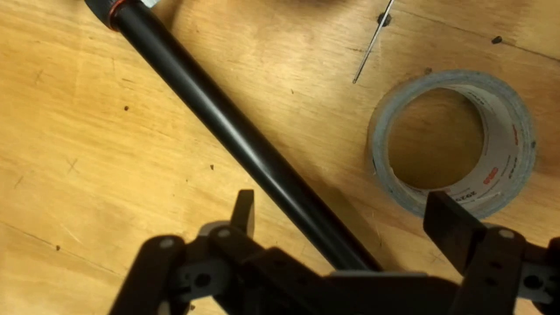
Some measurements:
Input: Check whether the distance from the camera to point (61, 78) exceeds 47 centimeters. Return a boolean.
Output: false
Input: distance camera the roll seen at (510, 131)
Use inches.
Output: About 7.7 inches.
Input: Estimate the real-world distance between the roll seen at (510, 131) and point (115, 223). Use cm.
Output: Somewhere around 33.4 centimeters.
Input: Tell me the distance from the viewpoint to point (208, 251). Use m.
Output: 0.112 meters from the camera.
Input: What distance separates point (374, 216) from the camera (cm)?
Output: It's about 26.4 centimeters away.
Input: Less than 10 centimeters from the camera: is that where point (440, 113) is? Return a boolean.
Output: false
